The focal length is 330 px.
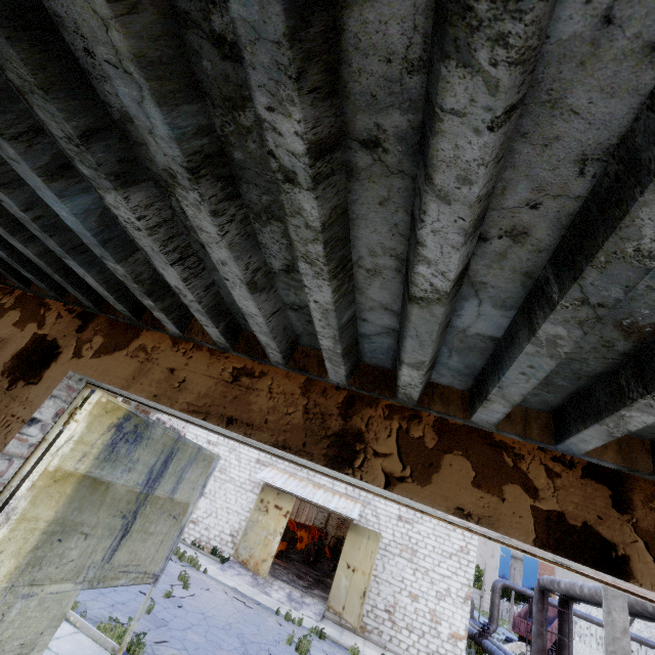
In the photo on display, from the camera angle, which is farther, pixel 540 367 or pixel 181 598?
pixel 181 598

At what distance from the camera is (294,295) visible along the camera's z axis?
2.06 meters

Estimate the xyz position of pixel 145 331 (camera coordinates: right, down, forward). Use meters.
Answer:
(-1.76, 0.03, 3.18)

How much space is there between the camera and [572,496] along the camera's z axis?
2033 millimetres

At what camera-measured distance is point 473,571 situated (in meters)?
16.5

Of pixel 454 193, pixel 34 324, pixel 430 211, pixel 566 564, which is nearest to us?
pixel 454 193

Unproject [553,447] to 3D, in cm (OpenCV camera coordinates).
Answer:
(148, 79, 215)

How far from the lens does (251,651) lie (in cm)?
938

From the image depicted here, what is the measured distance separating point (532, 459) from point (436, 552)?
1893 centimetres

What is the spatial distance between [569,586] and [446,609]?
18.5 ft

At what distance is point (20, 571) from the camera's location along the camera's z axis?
116 inches

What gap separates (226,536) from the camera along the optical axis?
18.6 m

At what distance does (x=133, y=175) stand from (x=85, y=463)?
10.2 feet

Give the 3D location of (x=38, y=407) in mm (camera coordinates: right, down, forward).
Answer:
(-2514, 699, 2848)

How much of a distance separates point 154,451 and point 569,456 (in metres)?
4.29

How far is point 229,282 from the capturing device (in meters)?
1.89

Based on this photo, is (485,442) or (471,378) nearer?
(471,378)

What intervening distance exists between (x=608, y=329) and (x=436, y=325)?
27.6 inches

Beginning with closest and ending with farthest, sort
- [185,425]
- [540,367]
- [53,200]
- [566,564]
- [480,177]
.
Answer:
[480,177]
[540,367]
[53,200]
[566,564]
[185,425]

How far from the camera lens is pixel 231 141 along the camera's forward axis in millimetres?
1300

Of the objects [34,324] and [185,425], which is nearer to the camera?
[34,324]

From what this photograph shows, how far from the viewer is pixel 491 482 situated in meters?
2.13

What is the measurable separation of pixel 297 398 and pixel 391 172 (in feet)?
6.18
